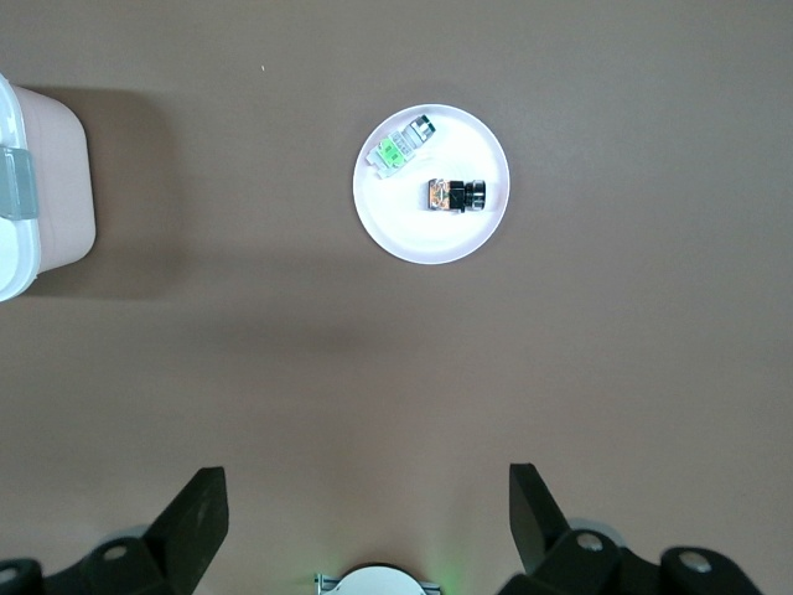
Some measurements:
How far away does the green component near (389, 151) sit from the point where this was shot? Answer: around 55 cm
How broad is the plate near (464, 151)? Answer: around 18 cm
